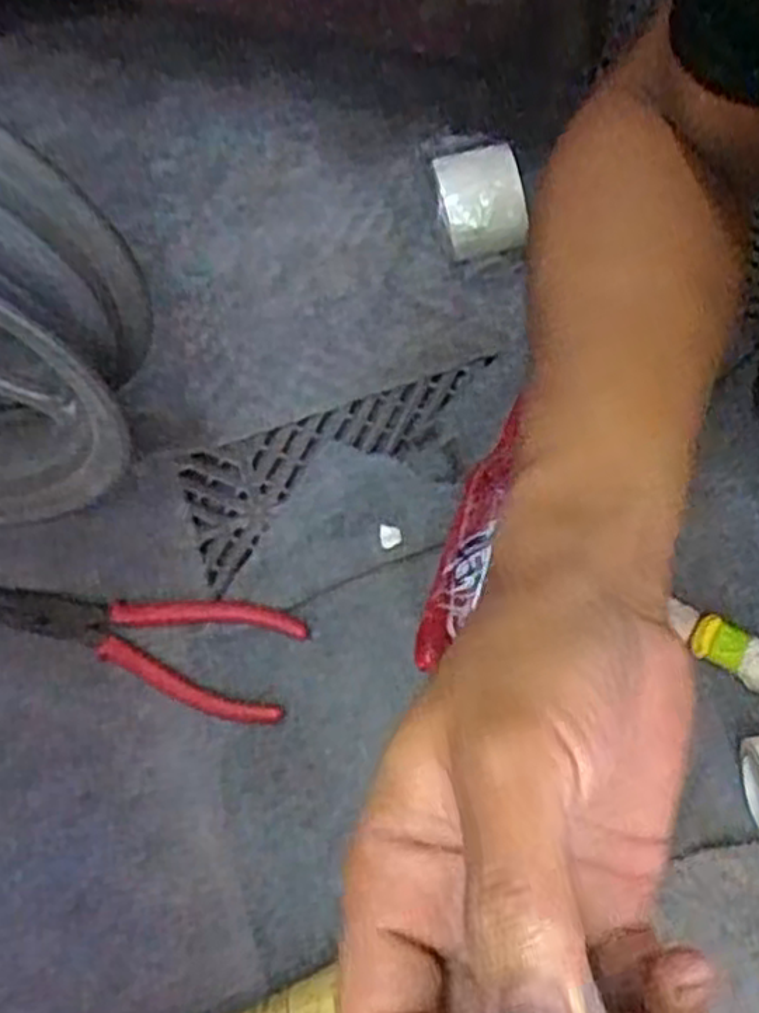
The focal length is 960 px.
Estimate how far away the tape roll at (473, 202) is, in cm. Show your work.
Edge pixels: (469, 148), (495, 256)
Actual size: about 7.1 cm
Size in the image = sqrt((495 - 469)^2 + (256 - 148)^2) = 111 px
Distance from the camera = focal length * actual size / size in the image = 960 * 7.1 / 111 = 61.4 cm
